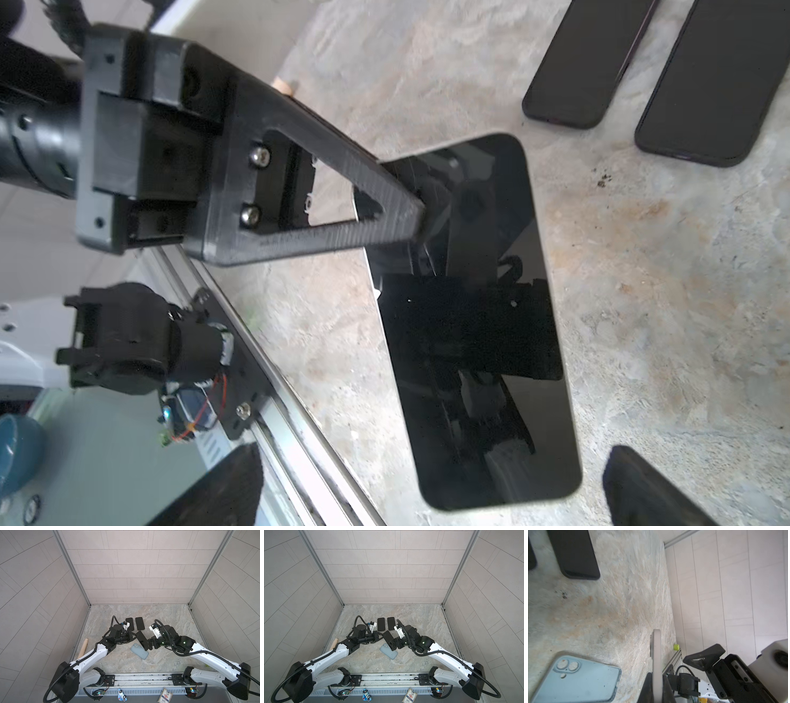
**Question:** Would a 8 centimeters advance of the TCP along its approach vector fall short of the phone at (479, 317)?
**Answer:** no

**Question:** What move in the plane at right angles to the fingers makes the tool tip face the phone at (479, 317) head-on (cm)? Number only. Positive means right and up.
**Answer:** 2.4, 0.3

